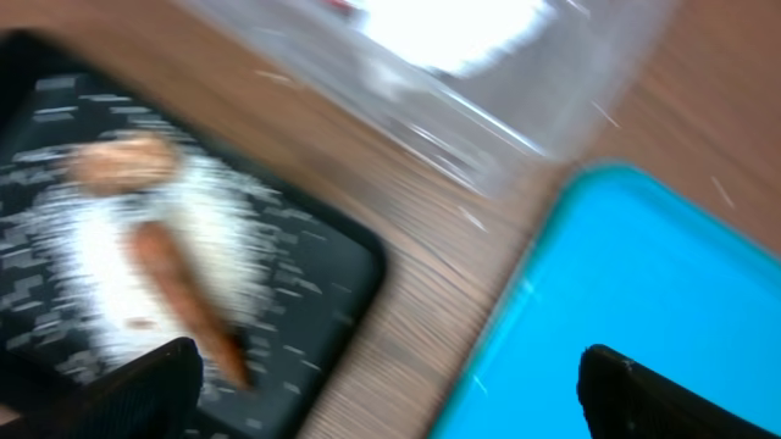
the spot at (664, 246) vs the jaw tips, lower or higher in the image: higher
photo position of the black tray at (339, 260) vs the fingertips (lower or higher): higher
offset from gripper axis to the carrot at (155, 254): left: 142 mm, down: 50 mm
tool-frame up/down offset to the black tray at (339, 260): down: 75 mm
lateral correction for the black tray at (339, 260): left
